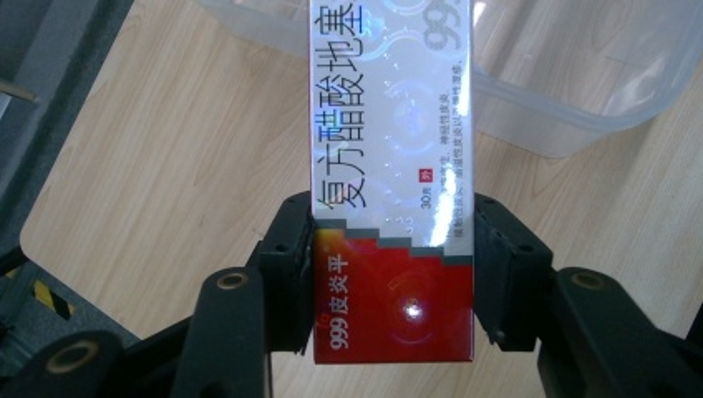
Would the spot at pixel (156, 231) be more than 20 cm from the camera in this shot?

Yes.

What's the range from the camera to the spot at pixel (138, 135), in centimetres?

38.0

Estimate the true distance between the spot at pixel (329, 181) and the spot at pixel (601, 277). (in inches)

2.4

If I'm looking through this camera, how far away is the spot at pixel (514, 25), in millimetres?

302

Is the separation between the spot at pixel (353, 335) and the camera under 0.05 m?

No.

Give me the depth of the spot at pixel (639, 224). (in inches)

10.3

